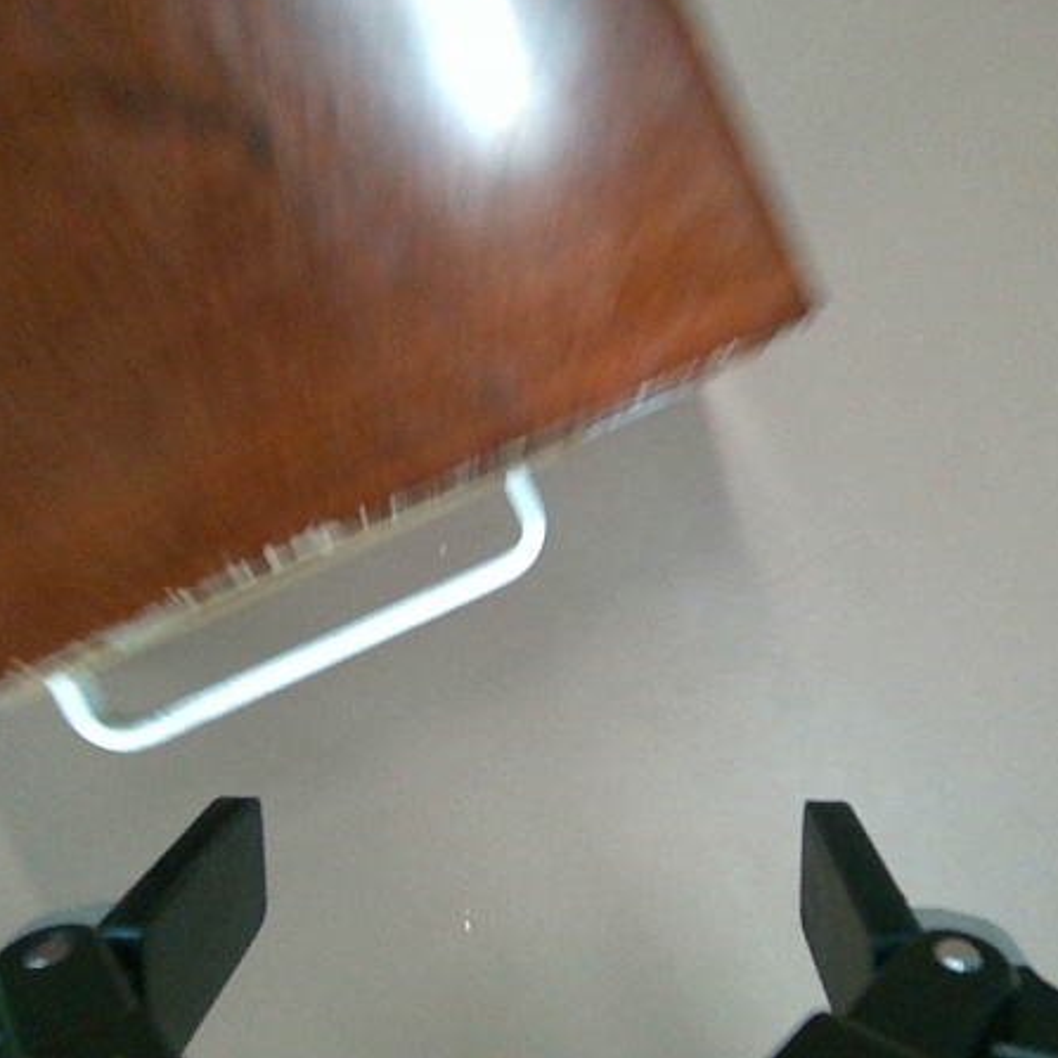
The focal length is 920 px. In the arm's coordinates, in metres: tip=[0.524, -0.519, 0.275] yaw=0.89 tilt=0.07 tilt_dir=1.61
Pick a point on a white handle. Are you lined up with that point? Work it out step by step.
White handle: pixel (495, 573)
Going straight down, the gripper lands at: (537, 607)
Gap right in the image ≈ -0.020 m
Gap up in the image ≈ 0.017 m
Image right, in the arm's axes = (cos(yaw), sin(yaw)) = (cos(0.89), sin(0.89)) = (0.629, 0.777)
Image up, in the arm's axes = (-sin(yaw), cos(yaw)) = (-0.777, 0.629)
Move = gap right · image right + gap up · image up = -0.020 · (0.629, 0.777) + 0.017 · (-0.777, 0.629) = (-0.026, -0.005) m
New position = tip + move = (0.524, -0.519) + (-0.026, -0.005) = (0.498, -0.524) m
Length of the move = √((-0.026)² + (-0.005)²) = 0.026 m
Lined up (within 0.02 m)? 0.026 ≥ 0.02, so no
